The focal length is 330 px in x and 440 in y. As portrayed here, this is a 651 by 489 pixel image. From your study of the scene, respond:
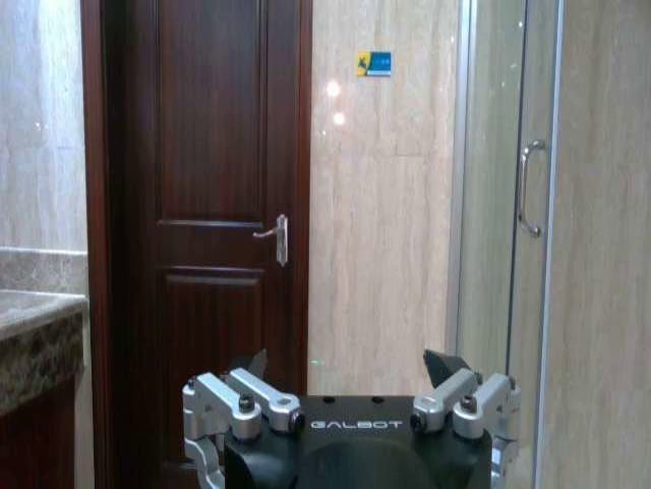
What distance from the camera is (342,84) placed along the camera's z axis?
1.163m

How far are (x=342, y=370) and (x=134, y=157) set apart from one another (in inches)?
40.71

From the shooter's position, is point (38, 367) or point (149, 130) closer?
point (38, 367)

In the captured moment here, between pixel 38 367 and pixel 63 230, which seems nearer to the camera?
pixel 38 367

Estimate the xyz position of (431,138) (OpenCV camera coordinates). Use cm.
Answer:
(35.3, -29.5, 115.8)

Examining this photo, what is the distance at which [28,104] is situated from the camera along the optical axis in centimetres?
122.5

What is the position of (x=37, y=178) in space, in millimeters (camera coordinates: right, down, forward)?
(-1132, -202, 1240)

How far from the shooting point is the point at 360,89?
1.161 metres

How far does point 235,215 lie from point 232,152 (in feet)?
0.614

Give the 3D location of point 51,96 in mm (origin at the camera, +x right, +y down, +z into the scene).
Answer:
(-1060, -432, 1222)

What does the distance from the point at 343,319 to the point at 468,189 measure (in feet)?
1.826

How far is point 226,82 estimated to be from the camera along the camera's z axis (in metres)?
1.283

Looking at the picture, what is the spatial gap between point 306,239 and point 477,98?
0.680m

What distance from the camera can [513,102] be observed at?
0.868 m

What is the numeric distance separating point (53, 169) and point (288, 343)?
1.033 m

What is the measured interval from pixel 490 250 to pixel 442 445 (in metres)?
0.970

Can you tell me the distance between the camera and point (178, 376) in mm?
1342

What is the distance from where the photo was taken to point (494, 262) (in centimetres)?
96.0

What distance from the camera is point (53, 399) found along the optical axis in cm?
117.5

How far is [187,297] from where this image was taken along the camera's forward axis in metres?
1.327
